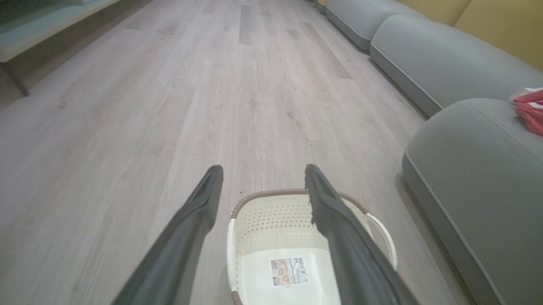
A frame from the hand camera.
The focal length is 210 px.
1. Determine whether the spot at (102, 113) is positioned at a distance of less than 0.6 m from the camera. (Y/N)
N
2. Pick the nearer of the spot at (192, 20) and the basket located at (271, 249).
The basket located at (271, 249) is closer.
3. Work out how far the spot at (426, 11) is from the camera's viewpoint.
About 1.763 m from the camera.
